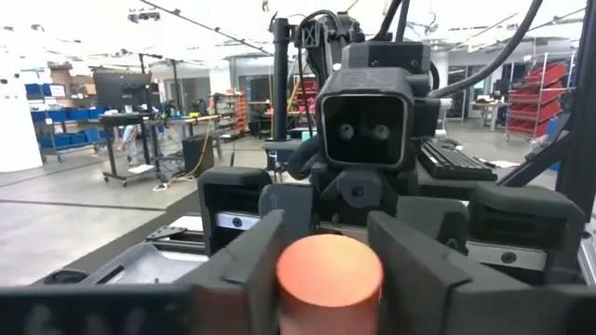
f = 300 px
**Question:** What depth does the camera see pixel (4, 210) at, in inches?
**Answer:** That's 122.9 in.

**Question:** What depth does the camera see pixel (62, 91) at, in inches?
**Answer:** That's 191.7 in.

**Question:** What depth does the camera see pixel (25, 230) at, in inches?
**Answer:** That's 105.2 in.

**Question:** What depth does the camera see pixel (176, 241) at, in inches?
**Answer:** That's 23.6 in.

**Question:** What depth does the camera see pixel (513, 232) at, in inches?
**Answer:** That's 5.6 in.

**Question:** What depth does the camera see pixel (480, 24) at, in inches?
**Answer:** That's 185.4 in.

